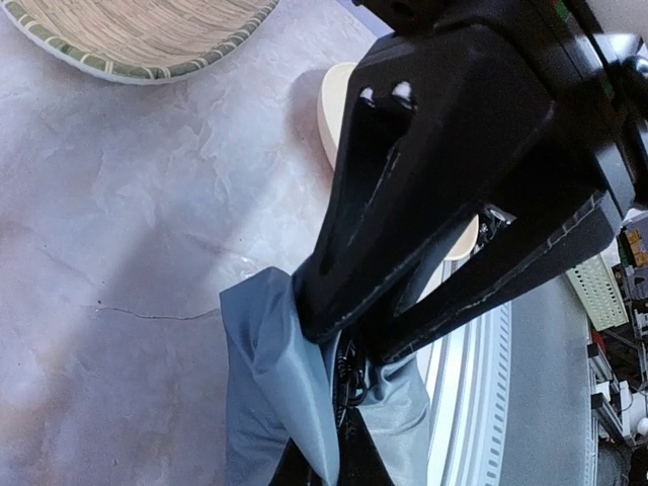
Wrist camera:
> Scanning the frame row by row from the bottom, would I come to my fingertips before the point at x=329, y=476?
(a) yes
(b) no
b
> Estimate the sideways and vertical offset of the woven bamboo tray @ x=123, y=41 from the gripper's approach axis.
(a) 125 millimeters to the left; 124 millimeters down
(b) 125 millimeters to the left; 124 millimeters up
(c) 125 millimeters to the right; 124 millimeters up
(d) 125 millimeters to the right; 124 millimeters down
b
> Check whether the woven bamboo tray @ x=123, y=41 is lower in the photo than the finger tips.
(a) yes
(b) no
b
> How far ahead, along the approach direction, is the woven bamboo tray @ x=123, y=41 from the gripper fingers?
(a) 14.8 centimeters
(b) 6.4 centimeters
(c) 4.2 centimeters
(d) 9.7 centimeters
a
